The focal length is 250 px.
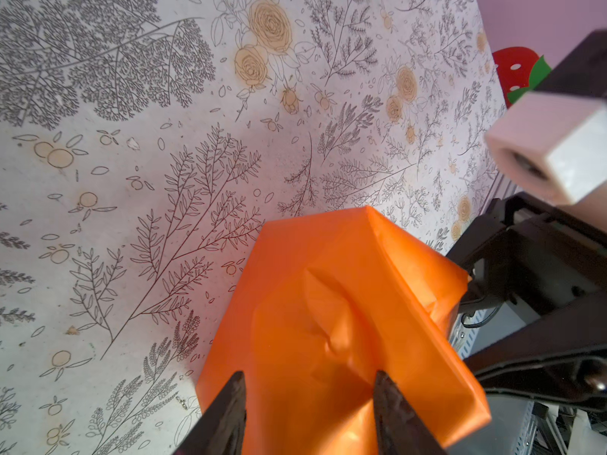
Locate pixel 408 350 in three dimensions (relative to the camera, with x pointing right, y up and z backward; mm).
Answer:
(37, -41, -88)

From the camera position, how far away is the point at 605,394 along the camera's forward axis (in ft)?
0.36

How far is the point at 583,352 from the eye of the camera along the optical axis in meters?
0.10

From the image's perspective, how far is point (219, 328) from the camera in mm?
190

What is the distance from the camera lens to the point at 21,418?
0.459 feet

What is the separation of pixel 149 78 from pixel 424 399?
0.720ft

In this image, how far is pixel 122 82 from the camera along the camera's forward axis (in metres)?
0.16

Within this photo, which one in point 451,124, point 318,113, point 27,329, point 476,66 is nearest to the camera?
point 27,329

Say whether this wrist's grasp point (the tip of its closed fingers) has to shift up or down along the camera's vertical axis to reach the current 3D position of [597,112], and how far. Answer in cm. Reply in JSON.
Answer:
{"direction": "up", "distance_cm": 8.6}

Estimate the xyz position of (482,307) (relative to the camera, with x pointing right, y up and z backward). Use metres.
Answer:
(0.120, -0.050, -0.163)

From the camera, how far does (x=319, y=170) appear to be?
0.24 metres

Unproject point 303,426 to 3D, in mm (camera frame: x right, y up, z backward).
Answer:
(0, -66, -88)

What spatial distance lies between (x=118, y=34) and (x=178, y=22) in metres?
0.04

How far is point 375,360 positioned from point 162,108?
188 mm

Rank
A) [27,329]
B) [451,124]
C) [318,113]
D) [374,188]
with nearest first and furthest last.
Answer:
[27,329] < [318,113] < [374,188] < [451,124]

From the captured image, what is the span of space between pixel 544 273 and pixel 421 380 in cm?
10.0

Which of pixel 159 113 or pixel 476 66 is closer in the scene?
pixel 159 113

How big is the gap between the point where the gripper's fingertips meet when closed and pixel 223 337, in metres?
0.11

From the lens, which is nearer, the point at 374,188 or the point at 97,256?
the point at 97,256

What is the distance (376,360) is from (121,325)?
0.16 m

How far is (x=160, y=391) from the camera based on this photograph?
173 mm

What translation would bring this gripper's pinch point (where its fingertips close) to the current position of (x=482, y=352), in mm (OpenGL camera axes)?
(83, -3, -25)

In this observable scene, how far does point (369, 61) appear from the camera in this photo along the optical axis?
27.5 centimetres

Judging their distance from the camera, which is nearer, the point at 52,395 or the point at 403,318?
the point at 403,318

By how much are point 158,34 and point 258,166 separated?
0.326 feet

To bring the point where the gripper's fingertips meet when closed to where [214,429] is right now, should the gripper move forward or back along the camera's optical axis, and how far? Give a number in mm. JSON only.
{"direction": "back", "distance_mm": 27}

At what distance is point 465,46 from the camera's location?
0.38 m
